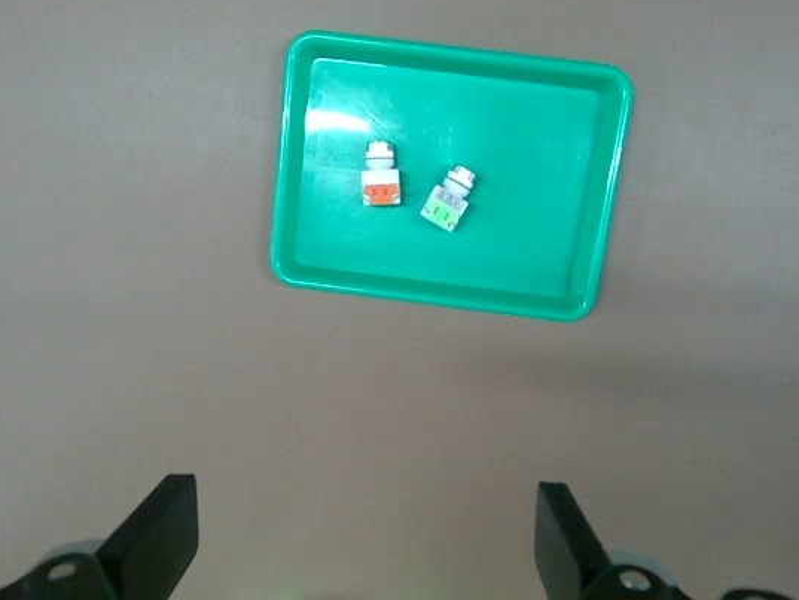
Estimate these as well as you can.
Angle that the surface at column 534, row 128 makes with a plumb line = 89°
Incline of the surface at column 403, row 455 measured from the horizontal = 0°
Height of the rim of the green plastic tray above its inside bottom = 0.9 in
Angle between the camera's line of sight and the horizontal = 78°
